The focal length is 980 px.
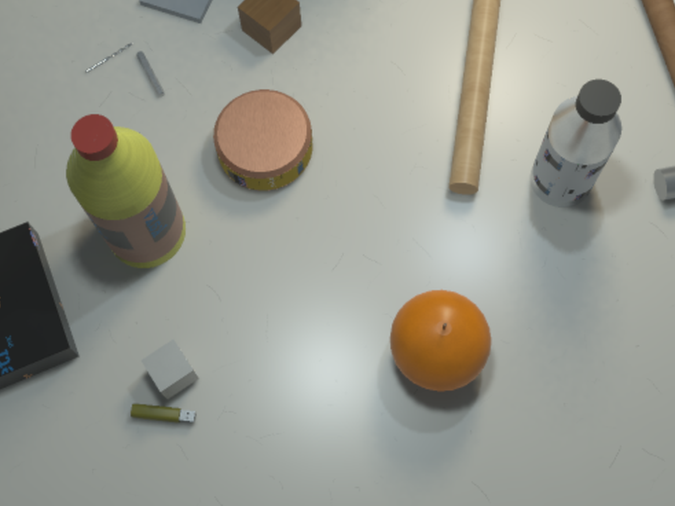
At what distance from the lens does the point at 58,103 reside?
88.9 centimetres

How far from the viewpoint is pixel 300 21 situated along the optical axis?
90.2 cm

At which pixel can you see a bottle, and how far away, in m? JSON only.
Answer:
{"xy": [124, 191], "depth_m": 0.702}

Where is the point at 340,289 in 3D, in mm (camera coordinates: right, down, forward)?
(2, 30, 826)

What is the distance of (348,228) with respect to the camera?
844 millimetres

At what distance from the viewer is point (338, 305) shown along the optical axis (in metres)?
0.82

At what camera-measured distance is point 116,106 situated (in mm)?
887

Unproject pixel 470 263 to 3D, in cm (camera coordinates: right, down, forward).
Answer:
(11.1, 0.8, 83.2)

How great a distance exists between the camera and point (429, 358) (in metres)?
0.74

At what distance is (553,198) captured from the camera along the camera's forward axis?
83.4 cm

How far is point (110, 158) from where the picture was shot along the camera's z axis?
68.2 cm
